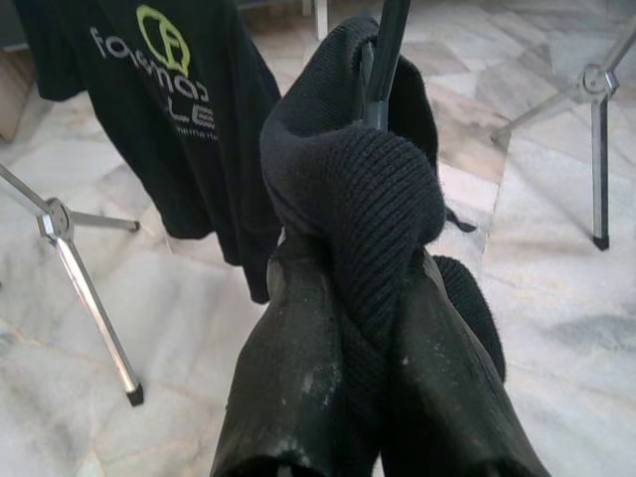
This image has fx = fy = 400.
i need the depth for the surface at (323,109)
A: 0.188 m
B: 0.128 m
B
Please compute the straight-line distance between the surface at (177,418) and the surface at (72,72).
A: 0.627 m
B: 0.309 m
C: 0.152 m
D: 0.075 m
A
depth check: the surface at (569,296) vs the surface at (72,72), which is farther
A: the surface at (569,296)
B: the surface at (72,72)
A
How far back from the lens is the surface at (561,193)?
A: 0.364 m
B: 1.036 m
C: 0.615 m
B
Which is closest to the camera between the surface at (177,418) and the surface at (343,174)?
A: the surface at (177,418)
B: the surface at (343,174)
B
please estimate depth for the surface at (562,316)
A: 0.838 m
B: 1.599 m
A
